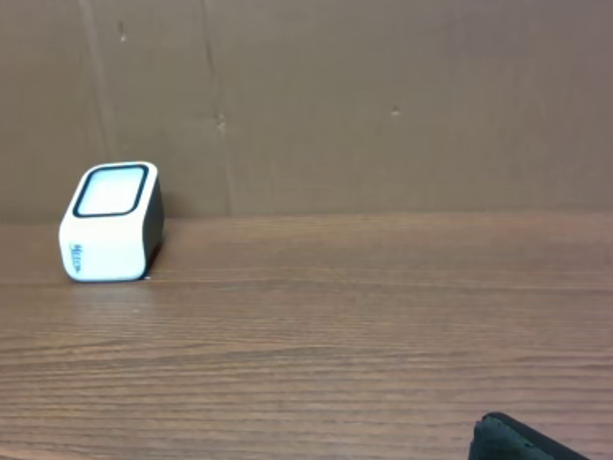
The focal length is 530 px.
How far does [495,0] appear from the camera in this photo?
536mm

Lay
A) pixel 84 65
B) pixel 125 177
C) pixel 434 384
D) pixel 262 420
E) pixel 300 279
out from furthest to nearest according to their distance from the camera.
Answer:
pixel 84 65, pixel 125 177, pixel 300 279, pixel 434 384, pixel 262 420

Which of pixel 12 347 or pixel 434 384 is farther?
pixel 12 347

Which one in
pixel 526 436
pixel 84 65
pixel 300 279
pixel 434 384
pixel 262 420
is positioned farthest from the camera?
pixel 84 65

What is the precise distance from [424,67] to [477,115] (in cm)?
7.6

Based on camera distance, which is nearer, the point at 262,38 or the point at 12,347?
the point at 12,347

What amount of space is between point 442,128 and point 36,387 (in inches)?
18.49

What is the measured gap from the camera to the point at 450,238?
0.562 m

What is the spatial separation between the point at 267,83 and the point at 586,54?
1.013 ft

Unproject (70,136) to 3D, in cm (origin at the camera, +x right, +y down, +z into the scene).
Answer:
(-29.8, -11.8, 62.9)

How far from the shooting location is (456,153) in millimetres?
600

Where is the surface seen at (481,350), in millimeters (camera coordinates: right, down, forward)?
(124, 87, 400)

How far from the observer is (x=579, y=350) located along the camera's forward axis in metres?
0.396

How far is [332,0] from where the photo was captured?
54.4 cm

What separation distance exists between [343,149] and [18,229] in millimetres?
437

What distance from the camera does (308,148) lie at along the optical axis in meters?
0.610

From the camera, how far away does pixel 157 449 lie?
318 millimetres

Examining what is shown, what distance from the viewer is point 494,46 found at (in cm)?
55.3

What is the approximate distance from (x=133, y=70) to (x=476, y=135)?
385 mm

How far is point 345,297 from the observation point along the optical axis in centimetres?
47.0

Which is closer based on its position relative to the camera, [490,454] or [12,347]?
[490,454]

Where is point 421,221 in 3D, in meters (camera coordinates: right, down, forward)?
(0.124, -0.009, 0.608)

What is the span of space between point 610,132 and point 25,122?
66.2 centimetres
